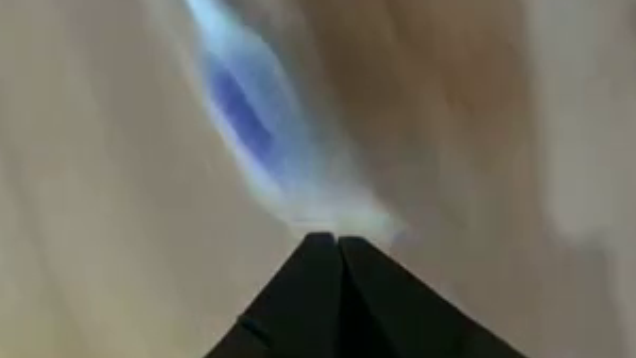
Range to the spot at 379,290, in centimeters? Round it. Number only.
9

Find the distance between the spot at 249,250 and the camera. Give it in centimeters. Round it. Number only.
15

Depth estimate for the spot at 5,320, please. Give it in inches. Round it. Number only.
6

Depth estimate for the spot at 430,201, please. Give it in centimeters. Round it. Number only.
14

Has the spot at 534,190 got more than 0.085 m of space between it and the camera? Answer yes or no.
Yes.

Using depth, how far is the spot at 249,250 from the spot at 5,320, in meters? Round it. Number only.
0.06

